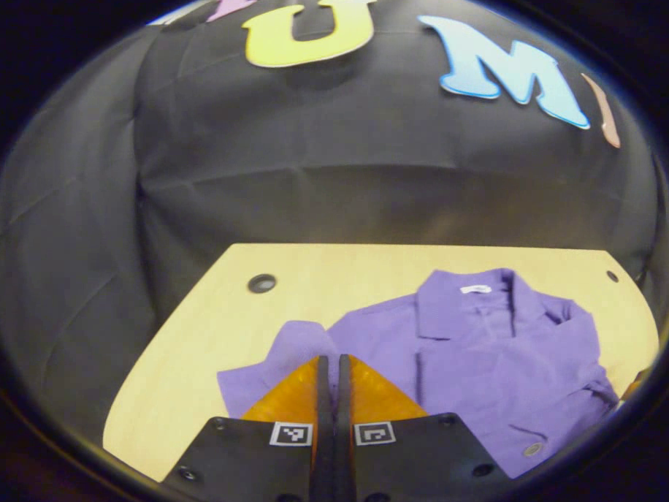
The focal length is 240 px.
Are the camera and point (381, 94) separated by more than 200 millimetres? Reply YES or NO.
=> YES
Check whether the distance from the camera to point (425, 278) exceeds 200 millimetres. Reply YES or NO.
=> YES
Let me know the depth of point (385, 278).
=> roughly 384 millimetres
